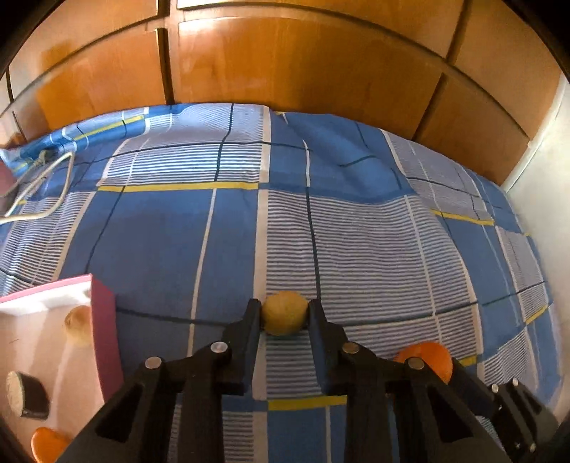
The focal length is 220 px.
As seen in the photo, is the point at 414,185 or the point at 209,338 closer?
the point at 209,338

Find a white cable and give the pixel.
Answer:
(64, 192)

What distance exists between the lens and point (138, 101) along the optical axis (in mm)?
204

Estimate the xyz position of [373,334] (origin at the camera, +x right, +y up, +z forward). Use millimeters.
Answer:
(57, -55, 123)

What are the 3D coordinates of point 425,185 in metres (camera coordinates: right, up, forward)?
(0.167, 0.073, 0.210)

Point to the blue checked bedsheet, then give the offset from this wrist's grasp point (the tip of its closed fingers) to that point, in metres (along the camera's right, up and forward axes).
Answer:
[160,228], offset (-0.090, 0.049, 0.014)

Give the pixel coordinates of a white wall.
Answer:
(545, 171)

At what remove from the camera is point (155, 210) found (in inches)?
5.96

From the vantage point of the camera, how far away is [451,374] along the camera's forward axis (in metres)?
0.09

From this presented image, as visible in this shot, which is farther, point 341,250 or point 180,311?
point 341,250

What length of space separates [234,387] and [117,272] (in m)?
0.12

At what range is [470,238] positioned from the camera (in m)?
0.18

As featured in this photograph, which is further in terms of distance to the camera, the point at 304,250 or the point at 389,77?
the point at 389,77

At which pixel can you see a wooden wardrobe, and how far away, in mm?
[303,71], 208 mm

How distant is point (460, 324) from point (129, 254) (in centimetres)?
25.6

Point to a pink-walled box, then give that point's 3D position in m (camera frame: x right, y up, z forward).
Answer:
[103,321], at (-0.106, -0.043, 0.091)

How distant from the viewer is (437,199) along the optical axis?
0.669 feet

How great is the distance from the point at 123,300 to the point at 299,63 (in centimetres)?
30.2

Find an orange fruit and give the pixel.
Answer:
(48, 445)

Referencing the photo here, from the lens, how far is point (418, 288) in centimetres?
14.3

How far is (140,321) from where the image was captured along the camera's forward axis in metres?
0.11

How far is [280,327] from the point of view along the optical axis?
0.11m

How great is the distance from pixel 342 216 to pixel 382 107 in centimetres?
21.7
